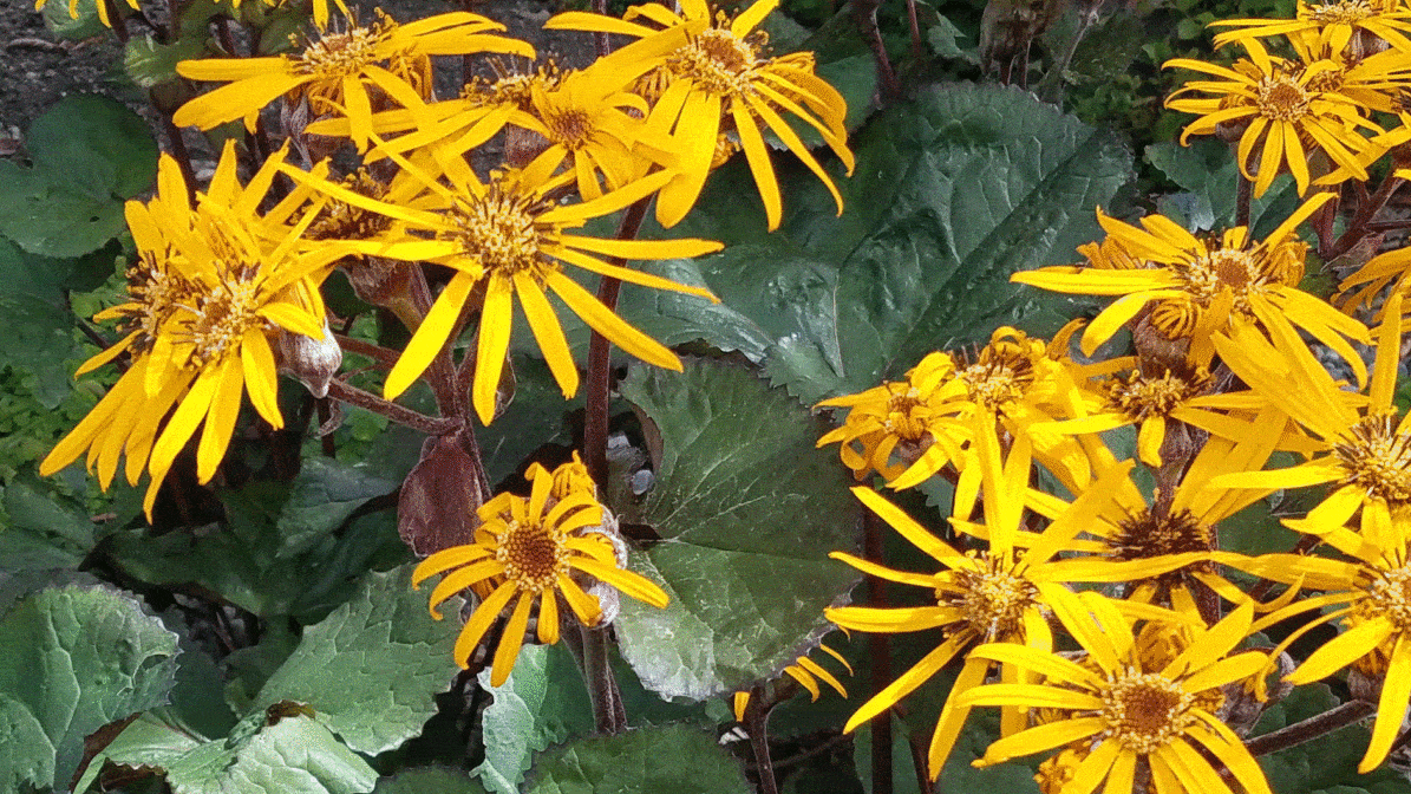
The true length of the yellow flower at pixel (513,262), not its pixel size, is 9.0 cm.
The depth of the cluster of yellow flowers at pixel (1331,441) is 51.1 cm.
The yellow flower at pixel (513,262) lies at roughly 54.1 cm from the camera.
